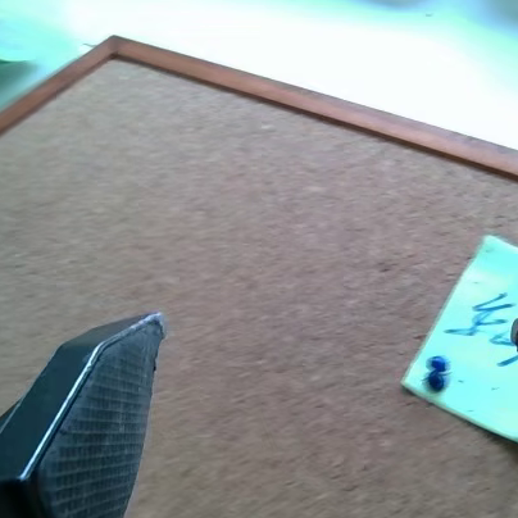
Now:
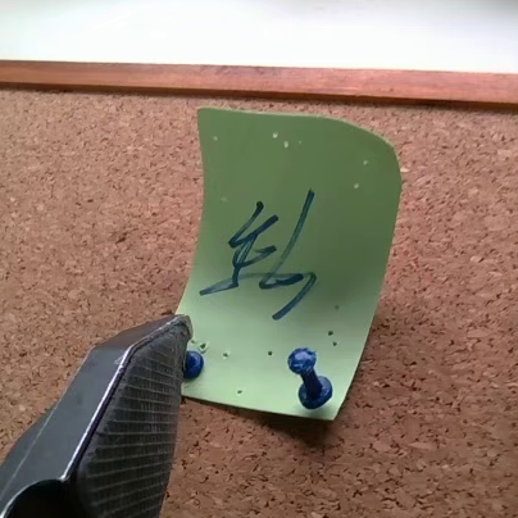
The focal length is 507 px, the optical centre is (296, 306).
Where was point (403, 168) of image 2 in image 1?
out of view
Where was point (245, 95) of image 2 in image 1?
[486, 169]
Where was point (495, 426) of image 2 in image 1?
out of view
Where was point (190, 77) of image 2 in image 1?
[442, 140]
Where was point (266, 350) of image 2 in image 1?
[491, 386]
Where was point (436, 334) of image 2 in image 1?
out of view
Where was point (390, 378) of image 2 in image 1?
out of view
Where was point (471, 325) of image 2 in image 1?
out of view
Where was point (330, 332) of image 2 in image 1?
out of view
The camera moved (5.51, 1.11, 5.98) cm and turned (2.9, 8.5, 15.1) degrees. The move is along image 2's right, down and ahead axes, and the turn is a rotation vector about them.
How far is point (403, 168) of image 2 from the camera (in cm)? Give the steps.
Same point in image 1: out of view, so can't triangulate
Depth by eye ≈ 15.7 cm
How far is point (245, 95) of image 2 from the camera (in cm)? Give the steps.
Same point in image 1: (486, 169)
Lens distortion: small
Without the rotation = (486, 169) rotated by (-2.9, -8.5, -15.1) degrees = (367, 168)
Parallax in x = 367 − 245 = 122 px
Pixels from centre = 367 − 296 = 71 px
Depth = (focal length × move right − pixels from centre × move ahead) ÷ parallax = (507 × 5.51 − 71 × 5.98) ÷ 122 = (2793.57 − 424.58) ÷ 122 = 2368.99 ÷ 122 = 19.4 cm
